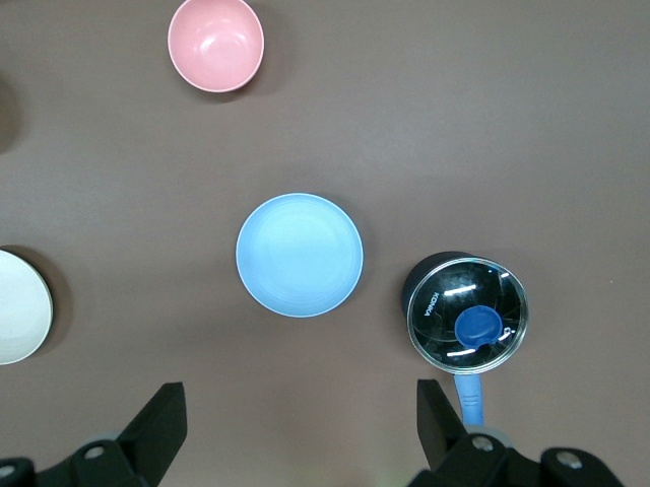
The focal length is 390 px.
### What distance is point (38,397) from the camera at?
The depth is 69 centimetres.

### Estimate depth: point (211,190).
Roughly 63 centimetres from the viewpoint.

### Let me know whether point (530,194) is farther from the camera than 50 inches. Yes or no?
No

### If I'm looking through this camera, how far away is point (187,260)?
I'd estimate 65 centimetres.

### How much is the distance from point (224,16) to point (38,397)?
roughly 72 centimetres

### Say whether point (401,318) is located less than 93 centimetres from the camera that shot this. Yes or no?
Yes

